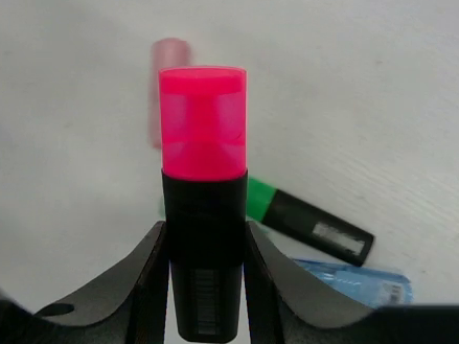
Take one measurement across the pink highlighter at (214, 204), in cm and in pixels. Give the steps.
Actual span ≈ 2.5 cm
Endpoints: (165, 205), (245, 204)
Apparent span = √((245 − 165)² + (205 − 204)²) = 80 px
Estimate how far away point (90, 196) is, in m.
0.329
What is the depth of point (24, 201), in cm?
34.3
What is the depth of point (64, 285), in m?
0.327
